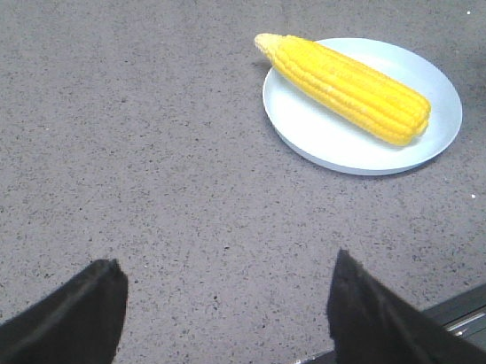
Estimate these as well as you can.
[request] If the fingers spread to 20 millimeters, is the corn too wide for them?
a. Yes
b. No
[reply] a
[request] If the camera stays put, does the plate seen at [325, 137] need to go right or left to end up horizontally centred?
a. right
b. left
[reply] b
